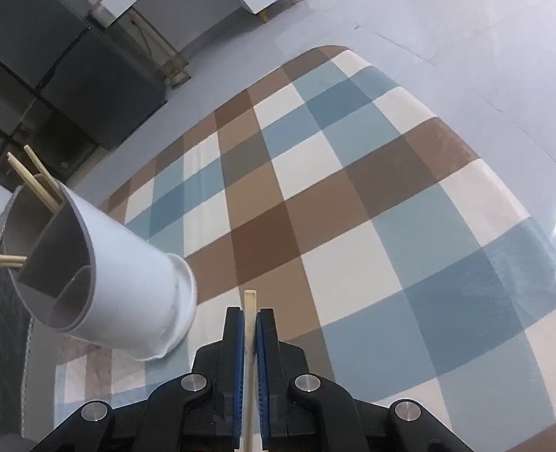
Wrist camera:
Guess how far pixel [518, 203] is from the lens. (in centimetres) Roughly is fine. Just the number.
19
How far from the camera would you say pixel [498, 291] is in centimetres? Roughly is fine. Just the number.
17
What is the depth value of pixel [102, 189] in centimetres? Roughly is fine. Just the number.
154
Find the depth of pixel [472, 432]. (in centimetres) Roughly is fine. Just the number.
13
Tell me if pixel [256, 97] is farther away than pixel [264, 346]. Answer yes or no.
Yes
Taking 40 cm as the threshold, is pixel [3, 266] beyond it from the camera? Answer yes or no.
No
